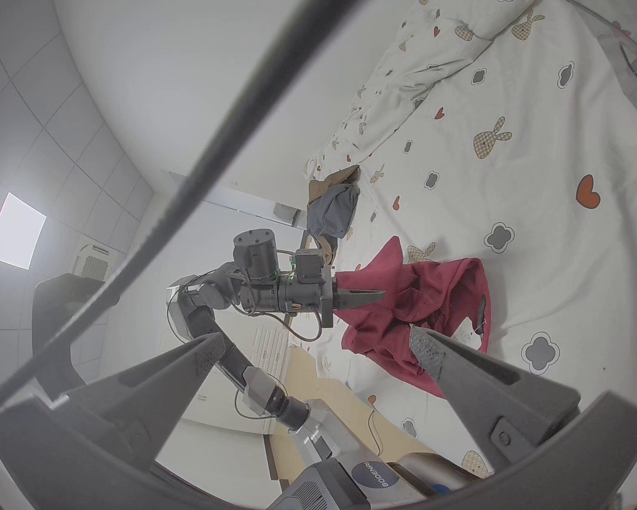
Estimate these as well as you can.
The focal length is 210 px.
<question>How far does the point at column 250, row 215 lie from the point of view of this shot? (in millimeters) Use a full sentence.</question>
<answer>The z-distance from the camera to the point at column 250, row 215 is 3583 mm.</answer>
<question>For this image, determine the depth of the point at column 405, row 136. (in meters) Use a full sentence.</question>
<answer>The camera is separated from the point at column 405, row 136 by 0.582 m.</answer>
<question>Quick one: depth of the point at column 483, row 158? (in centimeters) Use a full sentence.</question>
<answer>The z-distance from the camera to the point at column 483, row 158 is 29.2 cm.</answer>
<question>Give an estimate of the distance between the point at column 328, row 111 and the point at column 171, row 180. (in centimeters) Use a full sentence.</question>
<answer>Going straight from the point at column 328, row 111 to the point at column 171, row 180 covers 264.1 cm.</answer>
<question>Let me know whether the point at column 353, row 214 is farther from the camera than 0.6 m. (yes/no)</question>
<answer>Yes.</answer>
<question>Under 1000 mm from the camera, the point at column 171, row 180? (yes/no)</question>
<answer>No.</answer>
